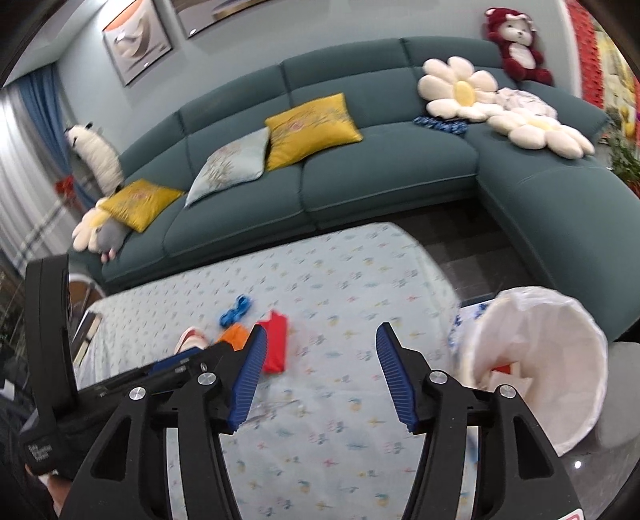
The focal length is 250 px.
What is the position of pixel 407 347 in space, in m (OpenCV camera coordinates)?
(0.120, 0.108, 0.319)

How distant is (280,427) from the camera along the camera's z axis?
0.288 m

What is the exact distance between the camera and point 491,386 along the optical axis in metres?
0.341

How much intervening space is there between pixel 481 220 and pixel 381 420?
109.7 centimetres

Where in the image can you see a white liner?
[539,360]

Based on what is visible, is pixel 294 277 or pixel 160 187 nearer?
pixel 294 277

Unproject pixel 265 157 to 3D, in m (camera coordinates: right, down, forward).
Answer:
(-0.265, -0.529, 1.067)

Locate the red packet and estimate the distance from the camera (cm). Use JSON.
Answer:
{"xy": [276, 343], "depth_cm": 35.6}

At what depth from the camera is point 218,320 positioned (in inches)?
18.16

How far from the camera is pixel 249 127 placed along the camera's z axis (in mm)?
1193

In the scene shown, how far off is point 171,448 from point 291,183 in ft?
2.966

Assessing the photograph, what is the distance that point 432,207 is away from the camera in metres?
1.148

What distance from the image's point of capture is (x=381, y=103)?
1058mm

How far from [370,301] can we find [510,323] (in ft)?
0.799

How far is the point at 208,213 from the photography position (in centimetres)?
95.9

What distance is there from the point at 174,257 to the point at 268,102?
0.984 metres

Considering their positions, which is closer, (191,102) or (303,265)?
(303,265)

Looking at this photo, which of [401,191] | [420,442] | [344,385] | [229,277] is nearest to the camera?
[420,442]

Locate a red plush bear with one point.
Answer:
(518,43)

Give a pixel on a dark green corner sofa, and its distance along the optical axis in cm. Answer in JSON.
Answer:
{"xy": [380, 176], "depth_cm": 81.0}

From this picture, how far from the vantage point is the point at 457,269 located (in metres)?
0.886
